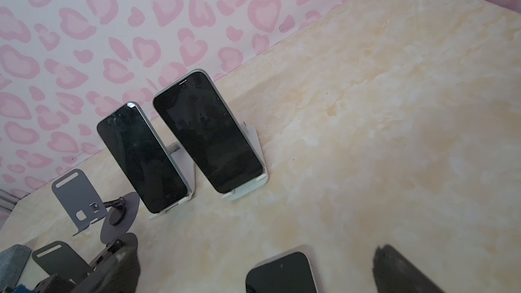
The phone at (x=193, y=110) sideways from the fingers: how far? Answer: 7.0 centimeters left
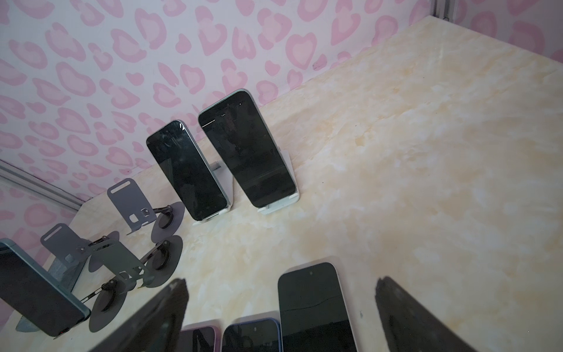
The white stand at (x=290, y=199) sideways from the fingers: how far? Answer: 1.4 centimeters right
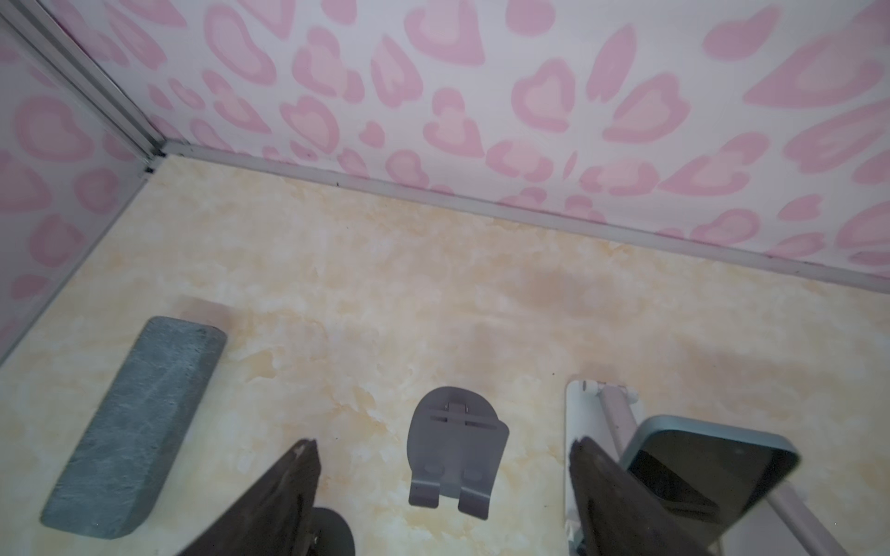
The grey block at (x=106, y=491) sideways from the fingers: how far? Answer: 26.5 centimeters left
